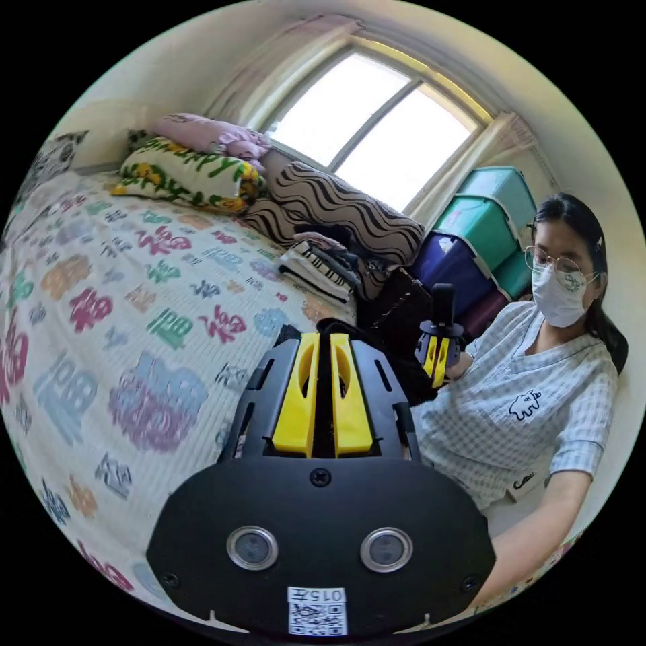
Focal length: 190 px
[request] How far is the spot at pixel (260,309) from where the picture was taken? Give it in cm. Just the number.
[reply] 62.4
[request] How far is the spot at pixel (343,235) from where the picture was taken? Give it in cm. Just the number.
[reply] 94.2
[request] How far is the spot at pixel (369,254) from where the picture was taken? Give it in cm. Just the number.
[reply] 124.0
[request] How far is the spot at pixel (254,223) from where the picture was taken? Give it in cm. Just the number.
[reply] 113.0
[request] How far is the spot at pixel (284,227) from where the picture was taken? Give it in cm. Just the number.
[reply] 114.8
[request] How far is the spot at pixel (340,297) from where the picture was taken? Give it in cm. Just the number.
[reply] 98.9
